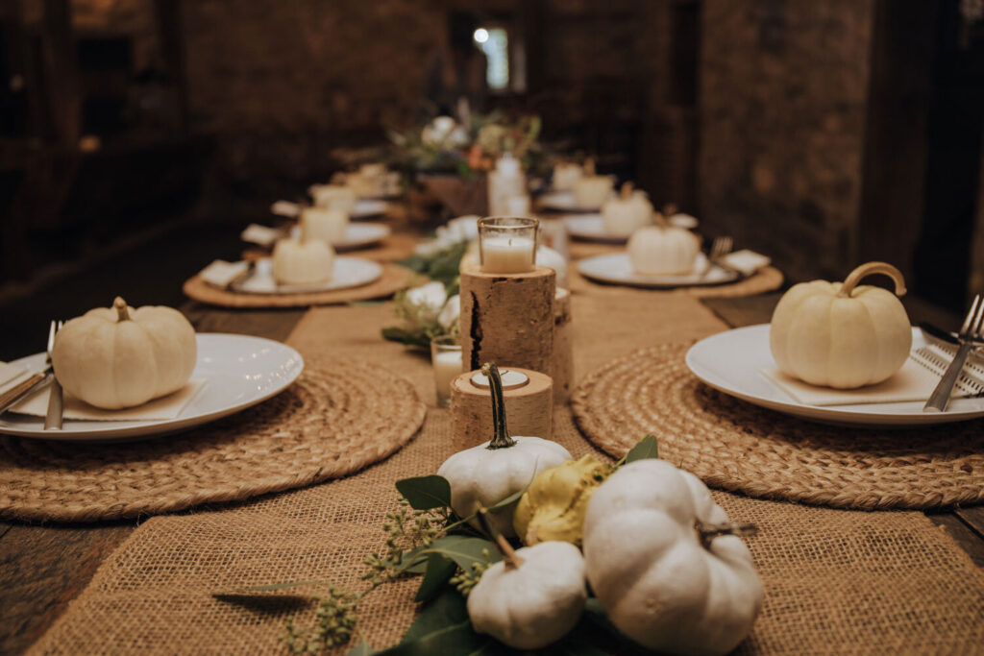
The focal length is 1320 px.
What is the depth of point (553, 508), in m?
1.012
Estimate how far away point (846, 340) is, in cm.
131.7
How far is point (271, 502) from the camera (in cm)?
121.2
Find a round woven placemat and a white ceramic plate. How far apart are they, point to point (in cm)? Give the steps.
Round woven placemat: at (336, 296), depth: about 198.7 cm
White ceramic plate: at (628, 277), depth: about 207.6 cm
Gap in the image plane: about 45.1 cm
Depth gap = 207.6 - 198.7 = 8.9 cm
Total distance = sqrt(gap in the image plane^2 + depth gap^2) = sqrt(45.1^2 + 8.9^2) = 46.0 cm
